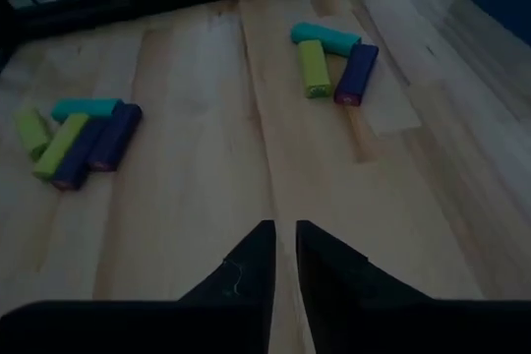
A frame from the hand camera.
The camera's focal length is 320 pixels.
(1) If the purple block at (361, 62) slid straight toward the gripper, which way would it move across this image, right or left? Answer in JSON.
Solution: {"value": "left"}
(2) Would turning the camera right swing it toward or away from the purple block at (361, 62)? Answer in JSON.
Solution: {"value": "toward"}
